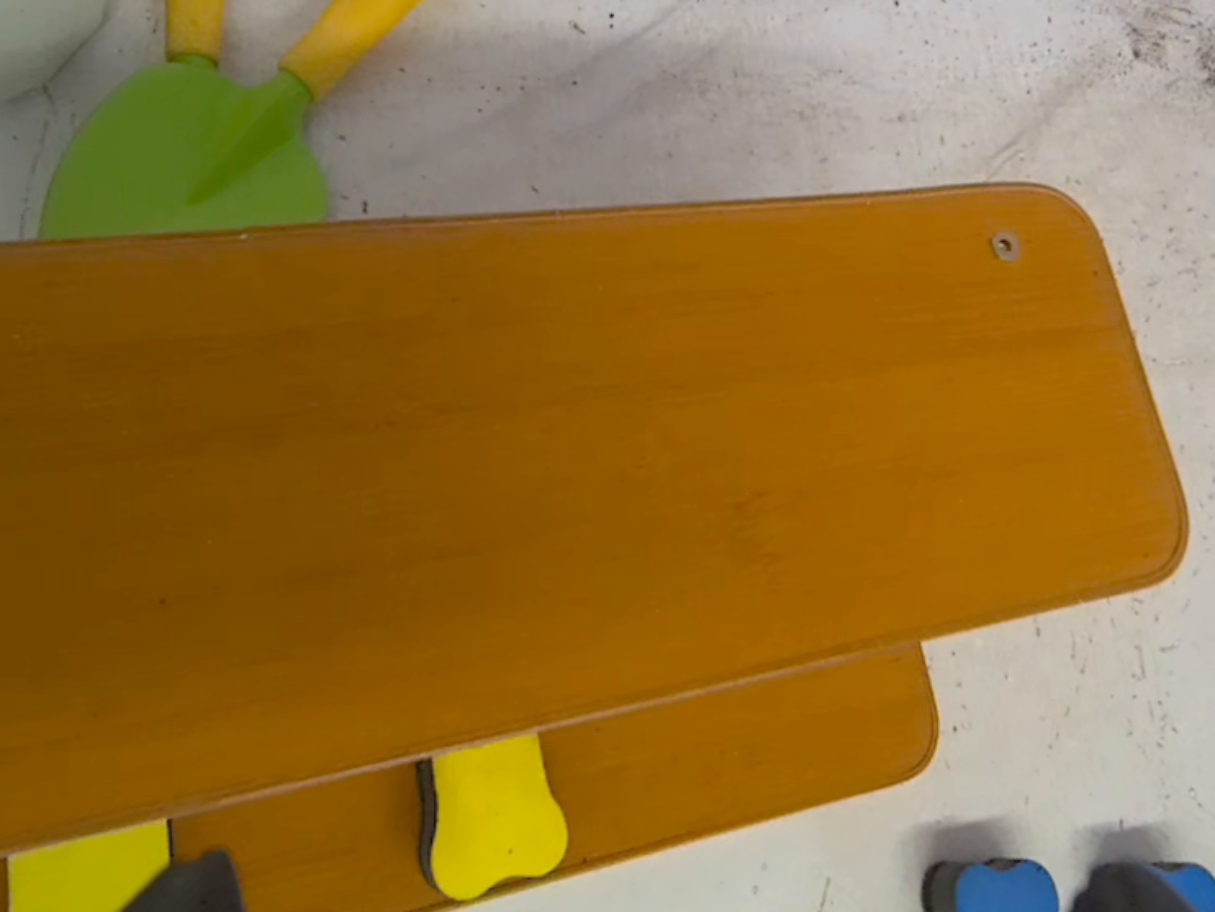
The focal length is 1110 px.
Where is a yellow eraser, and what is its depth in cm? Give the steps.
Location: (495, 824)
Endpoints: (425, 834), (558, 804)
Size in pixels = √((558 - 425)² + (834 - 804)²) = 136 px
Real size ≈ 3.6 cm
Distance = focal length · real size / size in pixels = 1110 · 3.6 / 136 = 29.4 cm
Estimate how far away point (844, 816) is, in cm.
36.1
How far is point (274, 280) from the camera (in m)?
0.21
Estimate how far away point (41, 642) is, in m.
0.18
